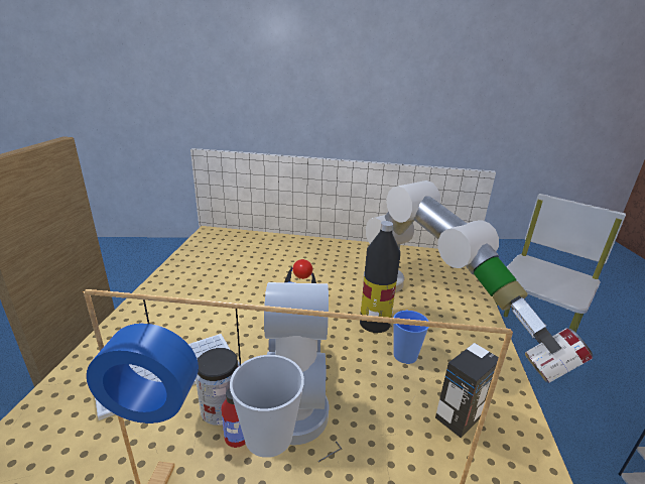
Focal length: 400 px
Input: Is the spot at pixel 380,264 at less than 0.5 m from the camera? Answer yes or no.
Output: No.
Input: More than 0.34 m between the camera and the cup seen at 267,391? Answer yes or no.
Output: Yes.
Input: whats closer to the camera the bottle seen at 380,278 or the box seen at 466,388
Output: box
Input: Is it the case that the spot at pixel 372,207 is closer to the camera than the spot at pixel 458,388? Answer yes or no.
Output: No.
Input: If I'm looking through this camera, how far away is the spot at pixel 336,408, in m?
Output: 0.860
